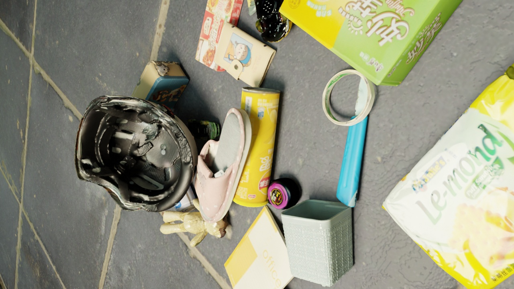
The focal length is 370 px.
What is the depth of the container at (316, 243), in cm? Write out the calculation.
Edges: (316, 199), (316, 283)
Real size ≈ 13.7 cm
Size in the image = 283 − 199 = 84 px
Distance from the camera = focal length × real size ÷ size in the image = 370 × 13.7 ÷ 84 = 60.3 cm
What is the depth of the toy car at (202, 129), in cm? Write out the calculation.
Edges: (187, 126), (220, 129)
Real size ≈ 7.1 cm
Size in the image = √((220 − 187)² + (129 − 126)²) = 33 px
Distance from the camera = focal length × real size ÷ size in the image = 370 × 7.1 ÷ 33 = 79.6 cm
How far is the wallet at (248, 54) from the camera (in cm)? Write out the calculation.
Edges: (218, 41), (268, 69)
Real size ≈ 10.7 cm
Size in the image = √((268 − 218)² + (69 − 41)²) = 57 px
Distance from the camera = focal length × real size ÷ size in the image = 370 × 10.7 ÷ 57 = 69.5 cm
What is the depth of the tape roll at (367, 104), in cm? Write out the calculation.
Edges: (348, 69), (348, 126)
Real size ≈ 8.8 cm
Size in the image = 126 − 69 = 57 px
Distance from the camera = focal length × real size ÷ size in the image = 370 × 8.8 ÷ 57 = 57.1 cm
